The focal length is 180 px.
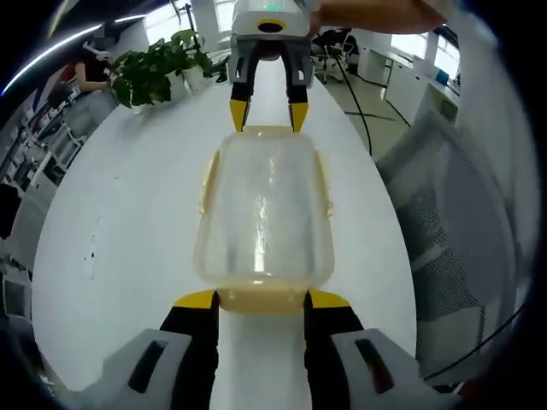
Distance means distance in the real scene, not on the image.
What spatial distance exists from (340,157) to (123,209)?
0.457m

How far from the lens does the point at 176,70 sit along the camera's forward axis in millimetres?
407

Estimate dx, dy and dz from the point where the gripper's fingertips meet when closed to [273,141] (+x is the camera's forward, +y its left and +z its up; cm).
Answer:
(9.3, -0.7, 13.3)

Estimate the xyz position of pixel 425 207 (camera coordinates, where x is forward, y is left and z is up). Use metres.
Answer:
(0.240, -0.285, 0.000)

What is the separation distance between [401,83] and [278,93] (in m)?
2.255

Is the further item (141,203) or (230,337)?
(141,203)

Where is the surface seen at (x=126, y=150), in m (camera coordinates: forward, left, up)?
(0.406, 0.442, 0.174)

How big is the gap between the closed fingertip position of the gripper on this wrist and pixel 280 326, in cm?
11.2

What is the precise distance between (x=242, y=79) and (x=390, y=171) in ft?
0.996

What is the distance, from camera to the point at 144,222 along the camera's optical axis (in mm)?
271

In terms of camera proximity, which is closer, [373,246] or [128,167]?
[373,246]

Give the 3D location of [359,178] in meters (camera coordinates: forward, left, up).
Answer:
(0.293, -0.160, 0.050)

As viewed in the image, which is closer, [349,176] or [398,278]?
[398,278]

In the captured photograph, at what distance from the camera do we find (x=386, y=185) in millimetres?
301

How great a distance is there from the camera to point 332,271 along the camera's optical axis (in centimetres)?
20.3

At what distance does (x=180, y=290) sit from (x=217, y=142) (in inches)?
11.81

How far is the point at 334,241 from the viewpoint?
0.239m

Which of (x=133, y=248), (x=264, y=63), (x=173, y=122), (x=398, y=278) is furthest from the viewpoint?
(x=264, y=63)

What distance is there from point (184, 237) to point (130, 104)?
58.9 cm

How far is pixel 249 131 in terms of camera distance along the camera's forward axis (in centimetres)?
20.6

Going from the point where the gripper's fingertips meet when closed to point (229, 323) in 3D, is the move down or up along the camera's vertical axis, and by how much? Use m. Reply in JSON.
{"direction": "down", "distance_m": 0.094}

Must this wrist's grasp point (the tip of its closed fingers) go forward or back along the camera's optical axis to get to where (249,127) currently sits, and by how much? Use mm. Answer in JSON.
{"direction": "forward", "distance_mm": 78}

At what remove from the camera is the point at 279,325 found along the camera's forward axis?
18.4 centimetres

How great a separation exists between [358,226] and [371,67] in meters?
3.392

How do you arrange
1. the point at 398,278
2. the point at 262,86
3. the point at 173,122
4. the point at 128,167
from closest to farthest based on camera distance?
the point at 398,278 < the point at 128,167 < the point at 173,122 < the point at 262,86

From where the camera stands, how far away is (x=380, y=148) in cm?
140.9

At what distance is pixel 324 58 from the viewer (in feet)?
6.695
